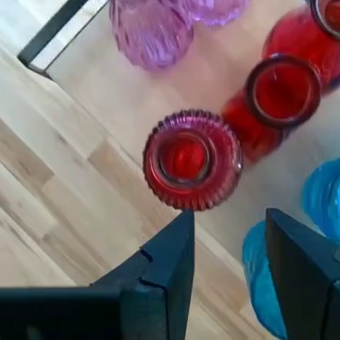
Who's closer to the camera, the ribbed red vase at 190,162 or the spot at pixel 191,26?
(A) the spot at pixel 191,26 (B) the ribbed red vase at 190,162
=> B
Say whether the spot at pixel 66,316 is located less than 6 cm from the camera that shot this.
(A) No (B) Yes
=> B
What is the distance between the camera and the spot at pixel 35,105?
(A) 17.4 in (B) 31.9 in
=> A
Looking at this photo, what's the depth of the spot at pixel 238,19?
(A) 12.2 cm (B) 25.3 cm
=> B
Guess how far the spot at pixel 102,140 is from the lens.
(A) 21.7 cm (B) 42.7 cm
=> B
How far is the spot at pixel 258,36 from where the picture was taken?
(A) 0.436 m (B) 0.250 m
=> B
